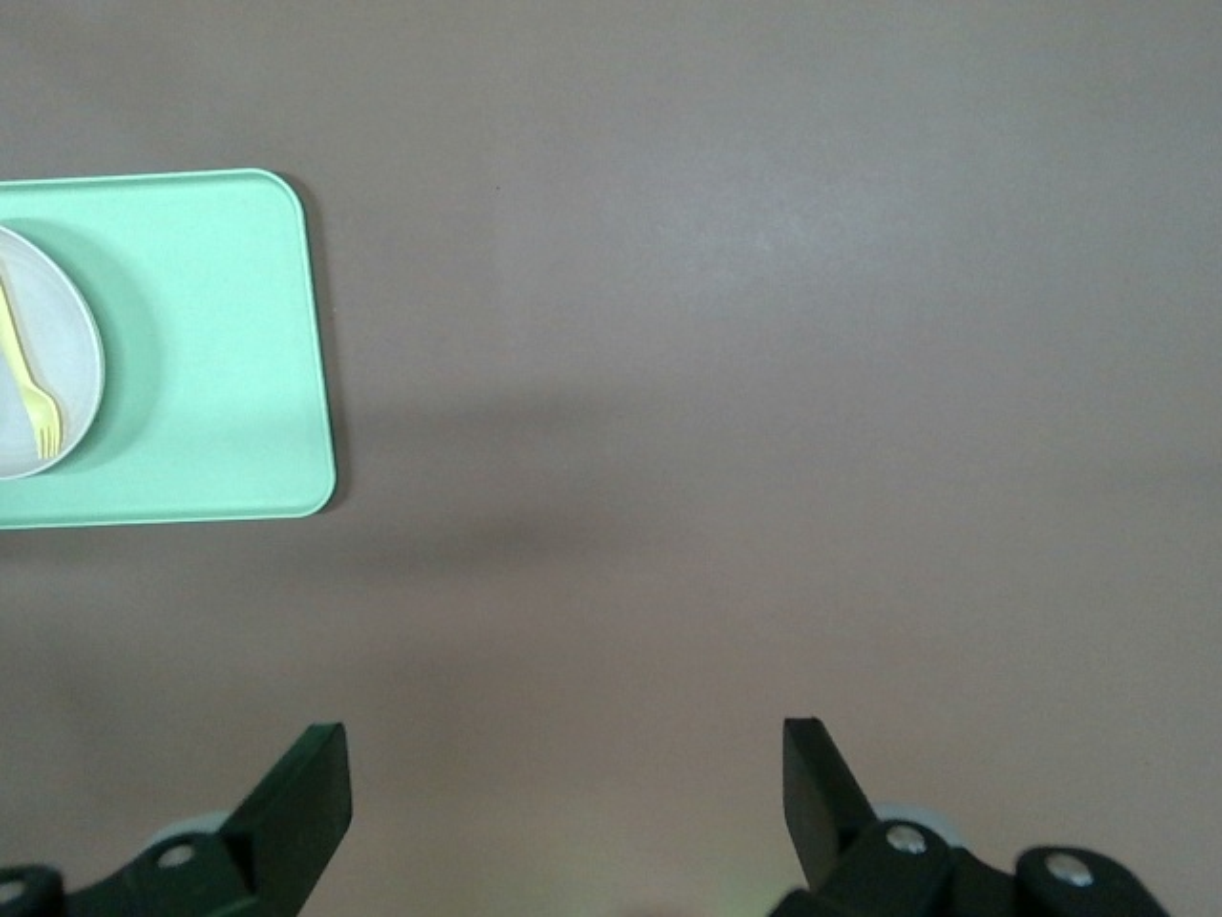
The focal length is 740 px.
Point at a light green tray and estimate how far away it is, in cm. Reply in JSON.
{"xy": [188, 262], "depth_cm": 55.9}
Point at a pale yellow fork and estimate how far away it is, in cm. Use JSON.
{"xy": [41, 405], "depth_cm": 57.8}
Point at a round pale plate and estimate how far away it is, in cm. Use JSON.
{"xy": [62, 344], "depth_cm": 57.1}
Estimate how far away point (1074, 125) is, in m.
0.53
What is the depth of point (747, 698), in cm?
62.6
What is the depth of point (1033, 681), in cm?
61.6
